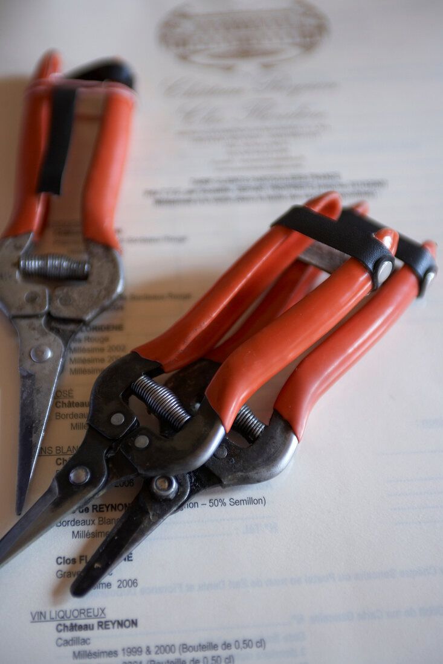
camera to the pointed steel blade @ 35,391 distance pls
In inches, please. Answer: The camera is 10.2 in from the pointed steel blade @ 35,391.
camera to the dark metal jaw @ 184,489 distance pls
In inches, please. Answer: The camera is 9.5 in from the dark metal jaw @ 184,489.
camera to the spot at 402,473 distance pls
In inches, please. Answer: The camera is 10.3 in from the spot at 402,473.
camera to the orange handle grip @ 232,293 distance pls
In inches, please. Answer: The camera is 10.3 in from the orange handle grip @ 232,293.
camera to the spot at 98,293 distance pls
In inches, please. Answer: The camera is 10.9 in from the spot at 98,293.
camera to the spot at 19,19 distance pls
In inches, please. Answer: The camera is 14.3 in from the spot at 19,19.
